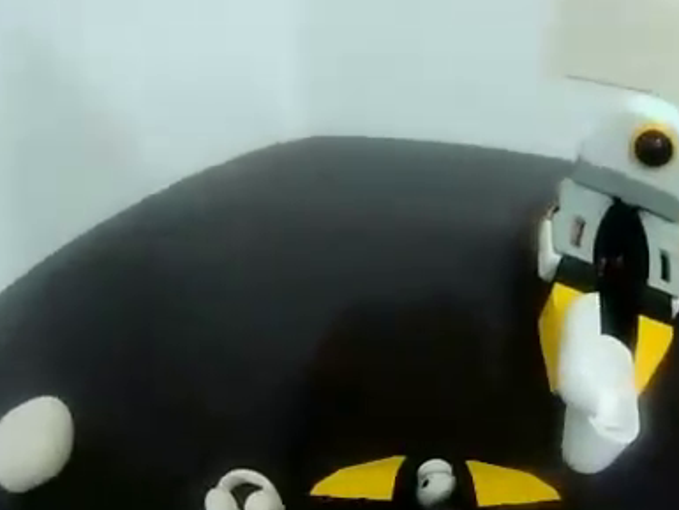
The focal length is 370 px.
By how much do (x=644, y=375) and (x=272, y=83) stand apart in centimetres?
76.3

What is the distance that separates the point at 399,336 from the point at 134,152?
20.48 inches

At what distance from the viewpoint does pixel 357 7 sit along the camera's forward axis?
2.024 ft

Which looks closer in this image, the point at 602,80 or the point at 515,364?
the point at 515,364

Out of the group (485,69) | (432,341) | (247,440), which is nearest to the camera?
(247,440)

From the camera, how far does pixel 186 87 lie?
0.547 metres

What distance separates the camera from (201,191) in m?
0.495

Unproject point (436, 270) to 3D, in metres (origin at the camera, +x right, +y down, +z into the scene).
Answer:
(0.064, 0.010, 0.242)

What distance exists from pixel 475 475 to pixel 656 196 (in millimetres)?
185

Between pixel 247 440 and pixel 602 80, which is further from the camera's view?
pixel 602 80

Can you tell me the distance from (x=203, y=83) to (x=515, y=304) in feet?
1.996

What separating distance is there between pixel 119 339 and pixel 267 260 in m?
0.127

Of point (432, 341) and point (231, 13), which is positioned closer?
point (432, 341)

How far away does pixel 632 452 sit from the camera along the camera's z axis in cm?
9.9

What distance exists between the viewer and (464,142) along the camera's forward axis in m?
0.637

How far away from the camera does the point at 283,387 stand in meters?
0.166

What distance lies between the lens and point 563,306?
13.9cm

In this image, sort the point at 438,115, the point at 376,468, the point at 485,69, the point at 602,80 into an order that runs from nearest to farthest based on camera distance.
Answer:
the point at 376,468, the point at 602,80, the point at 485,69, the point at 438,115

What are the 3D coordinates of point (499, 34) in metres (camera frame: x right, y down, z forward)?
(0.239, -0.381, 0.509)

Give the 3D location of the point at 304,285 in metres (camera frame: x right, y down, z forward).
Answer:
(-0.023, 0.019, 0.245)

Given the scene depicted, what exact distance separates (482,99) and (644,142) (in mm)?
497

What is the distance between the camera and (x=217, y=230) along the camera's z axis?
354 millimetres

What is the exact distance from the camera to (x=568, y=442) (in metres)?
0.099
